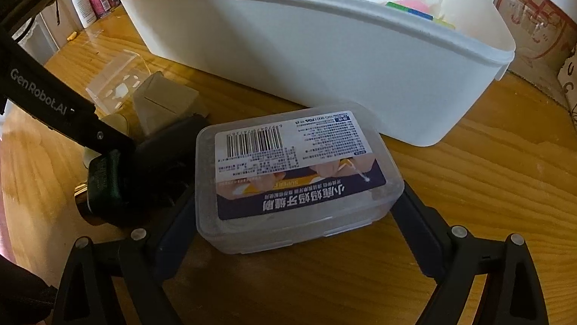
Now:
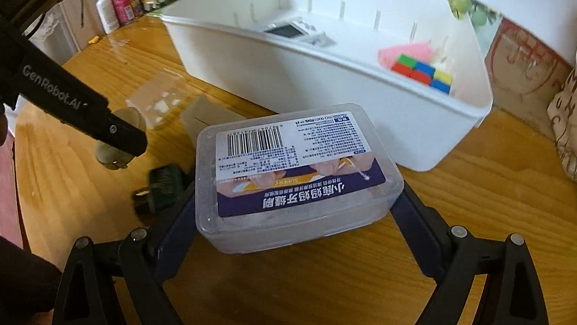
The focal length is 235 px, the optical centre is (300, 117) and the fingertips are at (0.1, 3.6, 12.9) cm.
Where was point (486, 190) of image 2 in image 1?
[501, 167]
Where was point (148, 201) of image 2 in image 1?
[86, 199]
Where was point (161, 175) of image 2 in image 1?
[97, 166]
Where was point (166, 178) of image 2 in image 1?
[102, 170]
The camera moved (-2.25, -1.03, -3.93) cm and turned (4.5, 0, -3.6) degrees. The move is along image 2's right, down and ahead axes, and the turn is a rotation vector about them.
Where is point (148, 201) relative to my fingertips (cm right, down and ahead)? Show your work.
Match in image 1: (86, 199)
Lens distortion: too large to triangulate
Estimated depth ≈ 11.8 cm
Right of the camera ≈ -9.6 cm
Down from the camera ≈ 5.3 cm
From the fingertips = (right, down, depth) − fingertips = (-9.6, 5.3, 11.8) − (0.1, 3.6, 12.9) = (-9.7, 1.7, -1.1) cm
Between the fingers? no
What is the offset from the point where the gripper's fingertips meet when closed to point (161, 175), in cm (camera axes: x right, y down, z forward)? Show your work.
Match in image 1: (97, 166)
Lens distortion: too large to triangulate
Estimated depth ≈ 12.5 cm
Right of the camera ≈ -8.7 cm
Down from the camera ≈ 3.6 cm
From the fingertips = (right, down, depth) − fingertips = (-8.7, 3.6, 12.5) − (0.1, 3.6, 12.9) = (-8.8, 0.0, -0.4) cm
Between the fingers? no
